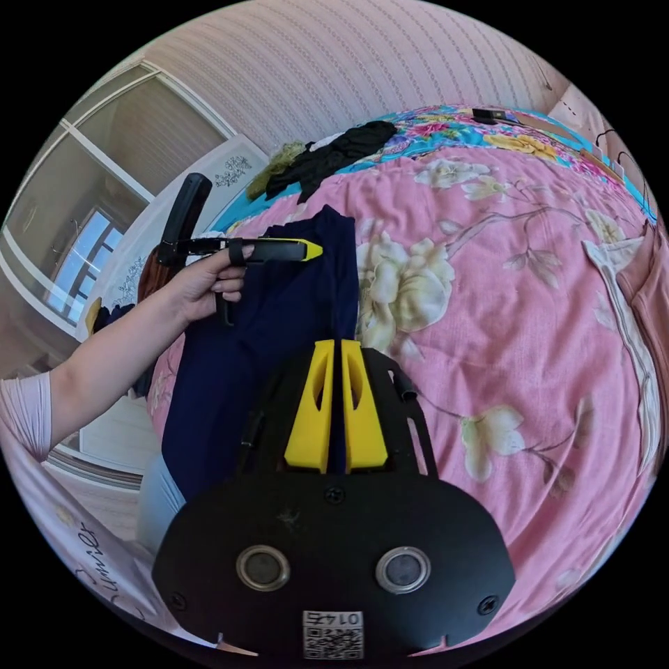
Measured in 3D, the distance from the spot at pixel (444, 446) to the spot at pixel (421, 309) is 4.1 in.
Measured in 3D, the distance from the spot at pixel (401, 359) to the spot at pixel (467, 228) is 6.0 in.
Measured in 3D, the distance from the spot at pixel (479, 334) to the spot at pixel (176, 321) is 12.0 in.
Comparing the spot at pixel (421, 309) and the spot at pixel (479, 334), the smaller distance from the camera belongs to the spot at pixel (479, 334).
From where the picture was taken, the spot at pixel (481, 397) is about 4.0 in away.
From the lens, the spot at pixel (176, 321) is about 7.6 in away.
